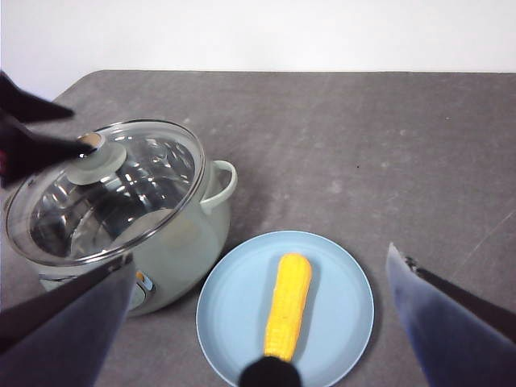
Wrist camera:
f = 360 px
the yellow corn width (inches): 1.4
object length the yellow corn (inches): 4.5
